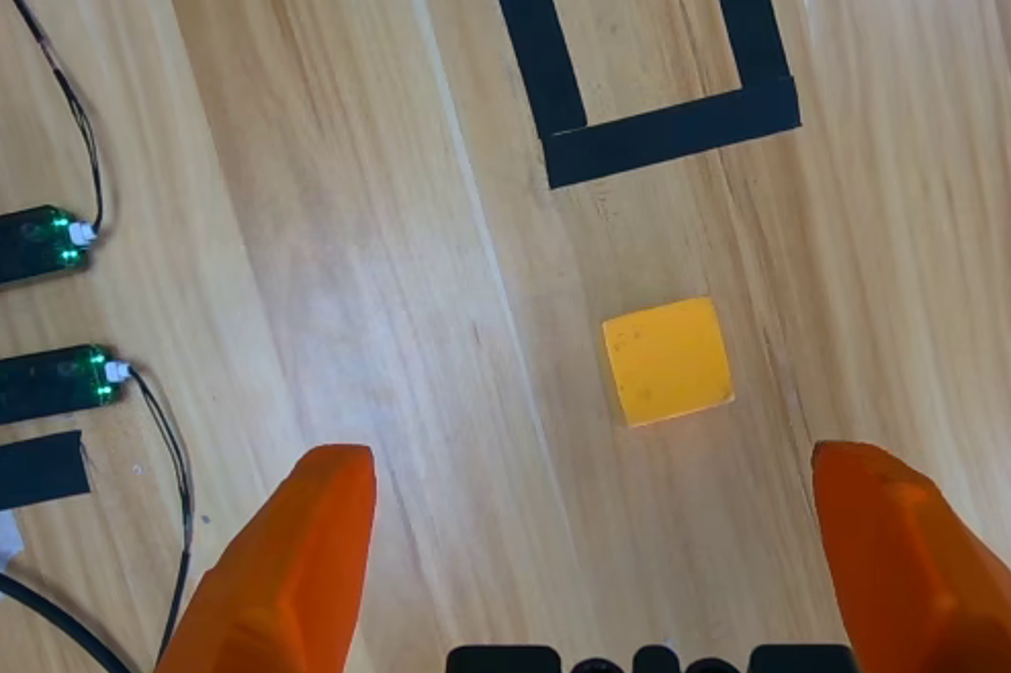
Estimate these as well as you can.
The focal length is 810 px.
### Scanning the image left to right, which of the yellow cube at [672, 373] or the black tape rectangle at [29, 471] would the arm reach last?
The yellow cube

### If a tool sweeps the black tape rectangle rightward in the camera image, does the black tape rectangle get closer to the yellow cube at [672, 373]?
Yes

